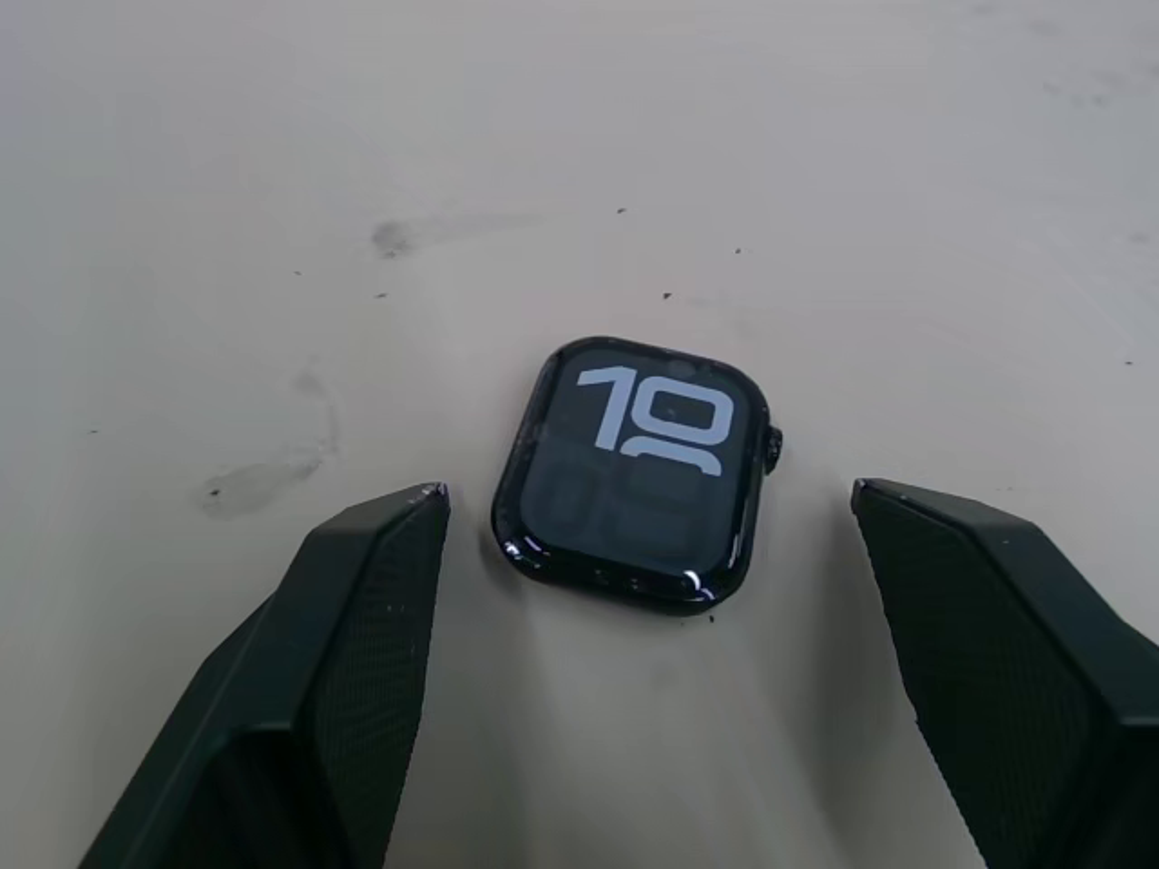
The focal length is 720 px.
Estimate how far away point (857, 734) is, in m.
0.097
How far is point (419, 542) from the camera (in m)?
0.091
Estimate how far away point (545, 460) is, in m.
0.104
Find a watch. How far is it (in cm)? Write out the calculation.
Location: (645, 448)
Endpoints: (515, 442), (758, 503)
Size in pixels = √((758 - 515)² + (503 - 442)²) = 251 px
Real size ≈ 3.6 cm
Depth = focal length · real size / size in pixels = 720 · 3.6 / 251 = 10.3 cm
